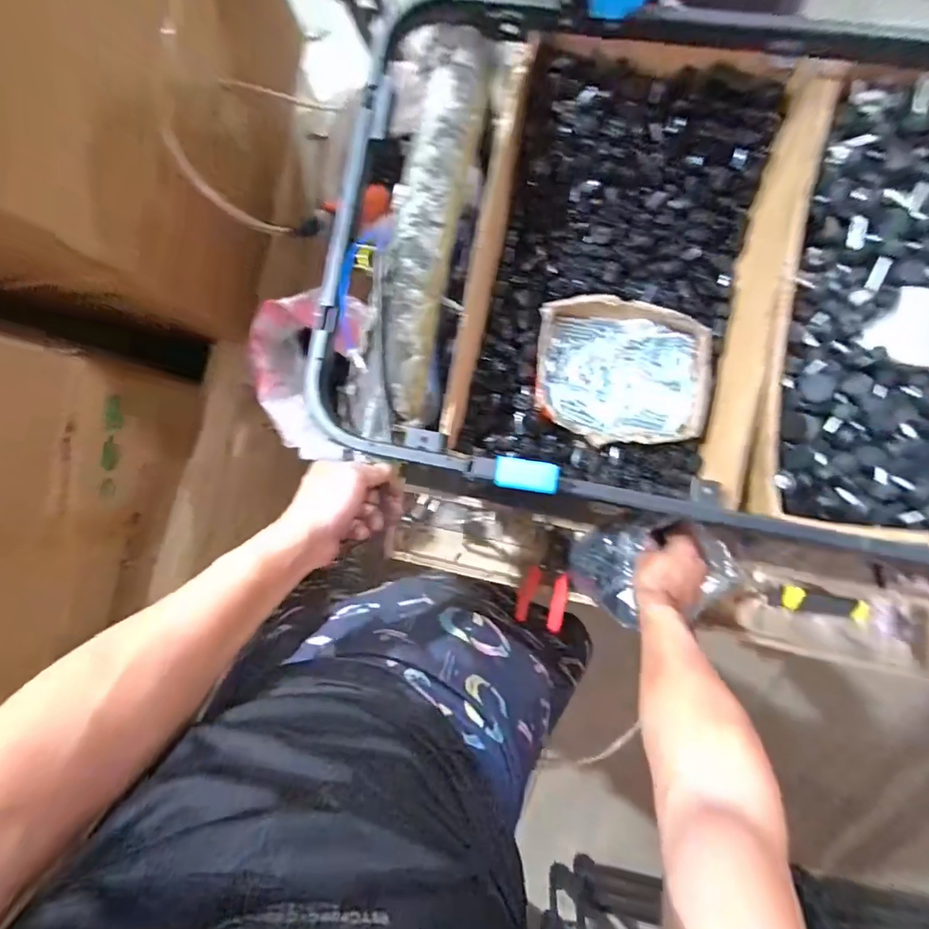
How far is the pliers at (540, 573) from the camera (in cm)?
78.6
